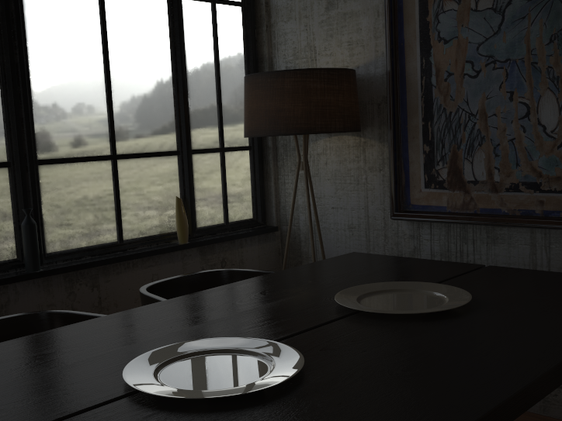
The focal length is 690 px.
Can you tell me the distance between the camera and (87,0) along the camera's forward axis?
13.4 ft

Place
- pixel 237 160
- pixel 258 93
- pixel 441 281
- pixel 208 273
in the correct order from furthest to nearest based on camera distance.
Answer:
pixel 237 160, pixel 258 93, pixel 208 273, pixel 441 281

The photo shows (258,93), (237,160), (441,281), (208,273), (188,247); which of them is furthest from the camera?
(237,160)

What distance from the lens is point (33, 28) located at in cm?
384

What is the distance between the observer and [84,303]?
13.2 feet

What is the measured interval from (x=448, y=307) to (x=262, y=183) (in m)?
2.82

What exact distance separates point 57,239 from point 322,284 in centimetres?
174

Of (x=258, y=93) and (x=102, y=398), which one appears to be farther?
(x=258, y=93)

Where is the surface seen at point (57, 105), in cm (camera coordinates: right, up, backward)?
(-130, 61, -396)

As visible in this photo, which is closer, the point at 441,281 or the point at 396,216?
the point at 441,281

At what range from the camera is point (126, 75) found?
430 cm

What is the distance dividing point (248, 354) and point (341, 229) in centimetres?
277

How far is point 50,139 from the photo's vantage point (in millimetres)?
3933

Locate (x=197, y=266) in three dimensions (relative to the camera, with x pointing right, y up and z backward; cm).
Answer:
(-57, -38, -465)

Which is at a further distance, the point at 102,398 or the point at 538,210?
the point at 538,210

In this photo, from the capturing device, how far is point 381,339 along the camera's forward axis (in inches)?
88.0

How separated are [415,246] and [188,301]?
201 cm

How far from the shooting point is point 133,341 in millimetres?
2340

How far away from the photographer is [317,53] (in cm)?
481

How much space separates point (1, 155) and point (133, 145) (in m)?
0.87

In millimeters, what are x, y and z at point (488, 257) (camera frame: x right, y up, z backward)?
(1228, -281, -4108)

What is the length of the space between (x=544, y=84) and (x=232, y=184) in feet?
7.32

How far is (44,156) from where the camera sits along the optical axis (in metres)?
3.91
